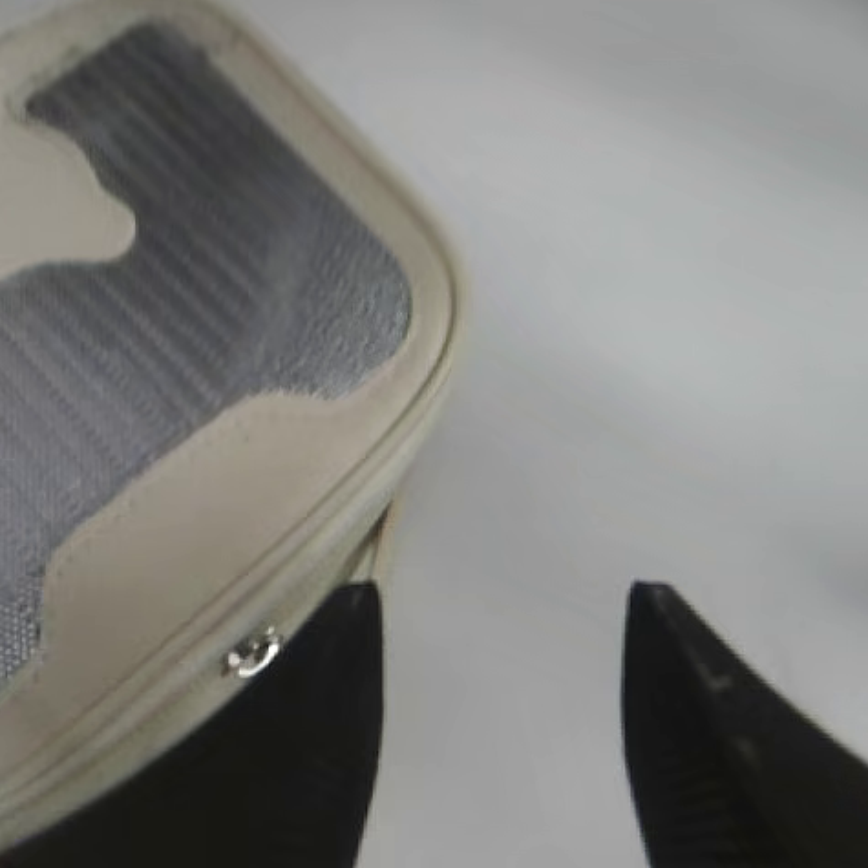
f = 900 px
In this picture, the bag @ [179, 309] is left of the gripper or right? Left.
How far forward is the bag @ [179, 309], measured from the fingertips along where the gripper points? Around 97 millimeters.
